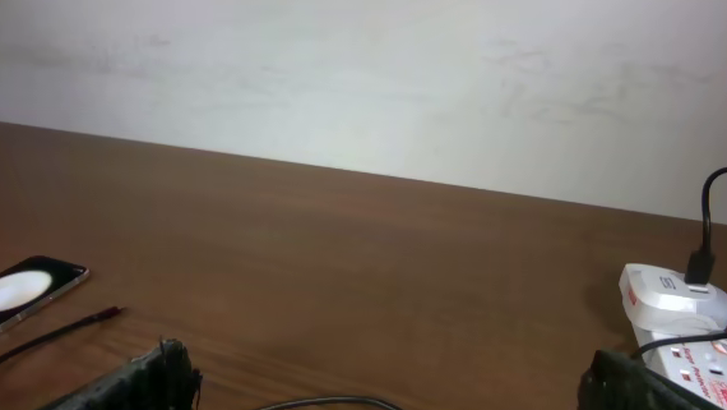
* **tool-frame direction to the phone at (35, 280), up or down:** down
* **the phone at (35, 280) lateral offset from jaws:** 33.6 centimetres to the left
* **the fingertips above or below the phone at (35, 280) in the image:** below
